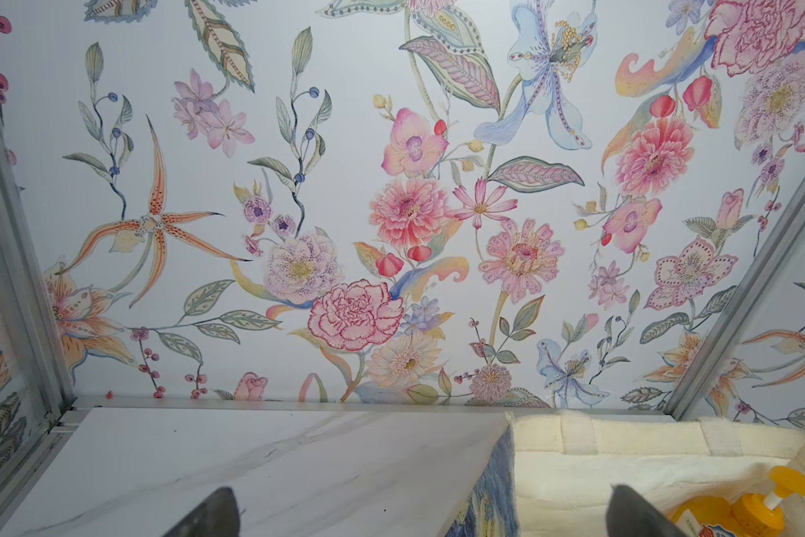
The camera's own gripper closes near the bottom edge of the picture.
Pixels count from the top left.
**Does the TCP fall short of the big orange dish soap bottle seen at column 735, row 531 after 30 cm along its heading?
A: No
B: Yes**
A

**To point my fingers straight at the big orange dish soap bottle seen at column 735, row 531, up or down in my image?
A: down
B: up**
A

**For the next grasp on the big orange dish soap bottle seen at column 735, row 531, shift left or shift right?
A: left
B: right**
B

